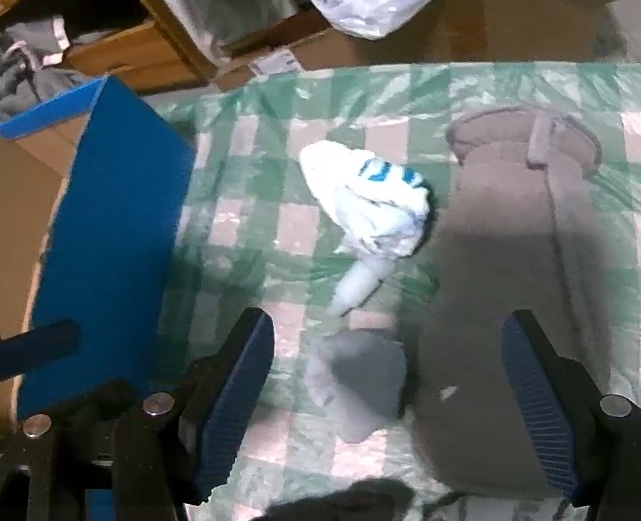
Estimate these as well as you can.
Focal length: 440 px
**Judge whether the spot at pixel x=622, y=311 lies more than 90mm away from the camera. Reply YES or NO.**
YES

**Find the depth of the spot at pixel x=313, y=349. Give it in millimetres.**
240mm

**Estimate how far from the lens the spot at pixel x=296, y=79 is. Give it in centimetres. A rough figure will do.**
32cm

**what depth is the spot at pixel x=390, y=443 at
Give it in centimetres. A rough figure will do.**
24cm

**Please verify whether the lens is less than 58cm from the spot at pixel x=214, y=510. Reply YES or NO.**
YES

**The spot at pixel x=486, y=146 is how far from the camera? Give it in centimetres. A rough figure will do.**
22cm

